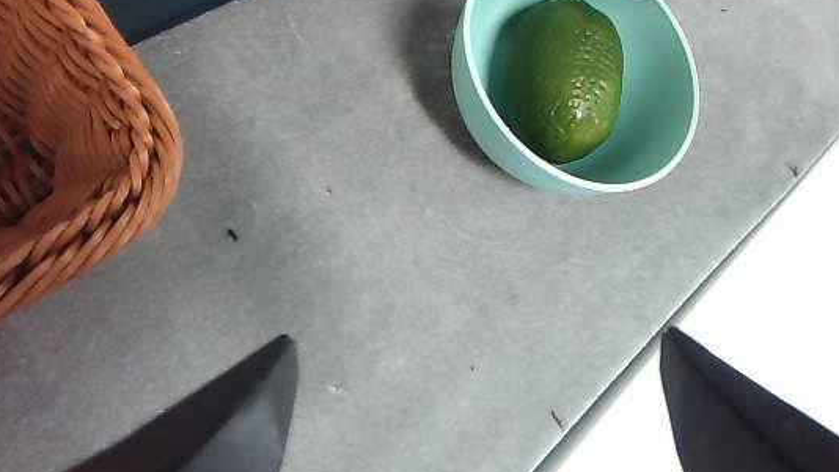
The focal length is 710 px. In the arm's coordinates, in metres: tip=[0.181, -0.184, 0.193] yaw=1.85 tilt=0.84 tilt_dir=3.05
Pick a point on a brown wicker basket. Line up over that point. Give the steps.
Brown wicker basket: at (73, 132)
Where the gripper would land: (313, 430)
Error right in the picture ≈ -0.095 m
Error up in the picture ≈ 0.090 m
Picture right, in the arm's axes = (cos(yaw), sin(yaw)) = (cos(1.85), sin(1.85)) = (-0.276, 0.961)
Picture up, in the arm's axes = (-sin(yaw), cos(yaw)) = (-0.961, -0.276)
Move = error right · picture right + error up · picture up = -0.095 · (-0.276, 0.961) + 0.090 · (-0.961, -0.276) = (-0.060, -0.116) m
Target = tip + move = (0.181, -0.184) + (-0.060, -0.116) = (0.121, -0.300) m
Distance to move = √((-0.060)² + (-0.116)²) = 0.131 m
Lined up to begin with (within 0.02 m)? 0.131 ≥ 0.02, so no
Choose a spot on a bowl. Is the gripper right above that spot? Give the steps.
Bowl: at (646, 147)
Where the gripper would land: (313, 430)
Error right in the picture ≈ 0.136 m
Error up in the picture ≈ 0.126 m
Picture right, in the arm's axes = (cos(yaw), sin(yaw)) = (cos(1.85), sin(1.85)) = (-0.276, 0.961)
Picture up, in the arm's axes = (-sin(yaw), cos(yaw)) = (-0.961, -0.276)
Move = error right · picture right + error up · picture up = 0.136 · (-0.276, 0.961) + 0.126 · (-0.961, -0.276) = (-0.159, 0.096) m
Target = tip + move = (0.181, -0.184) + (-0.159, 0.096) = (0.022, -0.088) m
Distance to move = √((-0.159)² + 0.096²) = 0.186 m
Lined up (within 0.02 m)? 0.186 ≥ 0.02, so no
